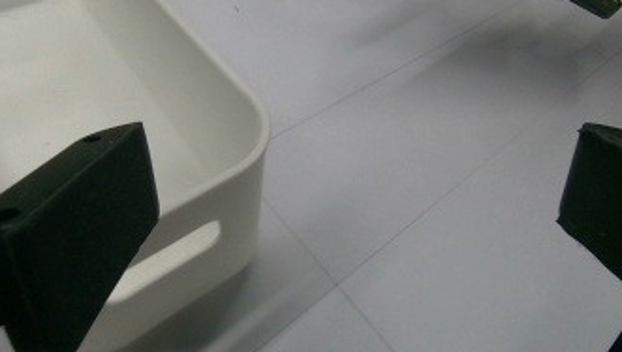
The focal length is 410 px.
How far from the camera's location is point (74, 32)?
0.28m

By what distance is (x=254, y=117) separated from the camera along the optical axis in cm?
13.9

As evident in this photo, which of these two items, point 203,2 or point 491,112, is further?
point 203,2

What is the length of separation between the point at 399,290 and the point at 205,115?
0.12 meters

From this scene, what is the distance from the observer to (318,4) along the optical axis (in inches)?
12.95

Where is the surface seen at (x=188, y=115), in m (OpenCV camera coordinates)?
(-0.061, -0.030, 0.209)

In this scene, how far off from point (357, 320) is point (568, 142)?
0.637 feet

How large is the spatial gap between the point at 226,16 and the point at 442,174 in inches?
7.85

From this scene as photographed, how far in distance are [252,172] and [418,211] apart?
12.9cm

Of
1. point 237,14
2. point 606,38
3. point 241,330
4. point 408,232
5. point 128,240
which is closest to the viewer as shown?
point 128,240

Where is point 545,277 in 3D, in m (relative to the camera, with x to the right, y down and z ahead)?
(0.126, 0.055, 0.212)

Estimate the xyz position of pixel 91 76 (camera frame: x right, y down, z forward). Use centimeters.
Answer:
(-13.8, -6.3, 26.3)

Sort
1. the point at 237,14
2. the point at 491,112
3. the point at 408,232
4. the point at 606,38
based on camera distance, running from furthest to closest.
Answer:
the point at 606,38
the point at 237,14
the point at 491,112
the point at 408,232

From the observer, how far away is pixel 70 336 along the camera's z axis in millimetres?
65

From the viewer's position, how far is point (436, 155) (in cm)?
25.3

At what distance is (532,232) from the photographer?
0.745ft

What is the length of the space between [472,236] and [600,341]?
7.8 centimetres

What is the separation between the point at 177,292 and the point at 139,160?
98 millimetres

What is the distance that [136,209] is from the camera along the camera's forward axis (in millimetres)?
83

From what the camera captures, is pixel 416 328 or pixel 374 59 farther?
pixel 374 59

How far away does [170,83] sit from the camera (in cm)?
21.3

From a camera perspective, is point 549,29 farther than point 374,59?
Yes

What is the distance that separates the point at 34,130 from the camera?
23.7 cm
